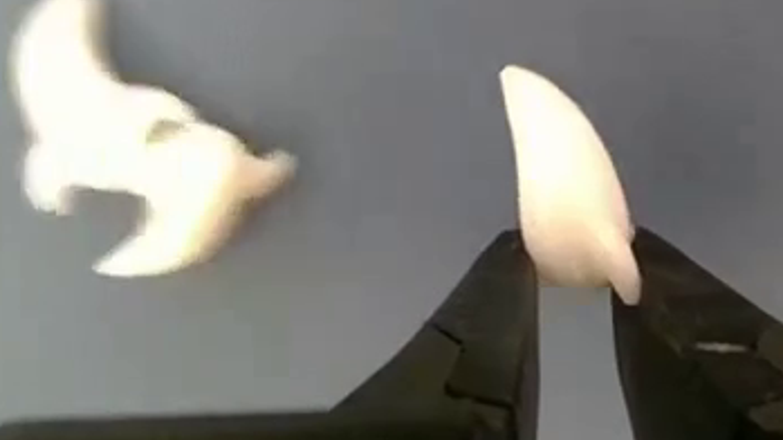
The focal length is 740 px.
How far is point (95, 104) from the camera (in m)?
0.115
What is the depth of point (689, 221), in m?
0.117
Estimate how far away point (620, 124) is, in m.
0.113
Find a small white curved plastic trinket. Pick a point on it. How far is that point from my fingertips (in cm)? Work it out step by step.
Where the fingertips would meet: at (572, 279), depth ≈ 10.9 cm
Small white curved plastic trinket: at (577, 230), depth ≈ 9.7 cm
Ahead = object depth − fingertip depth = 9.7 − 10.9 = -1.2 cm
Right of the fingertips ≈ -0.1 cm
Down from the fingertips ≈ -0.9 cm
Total distance = √(ahead² + right² + down²) = √((-1.2)² + (-0.1)² + (-0.9)²) = 1.5 cm
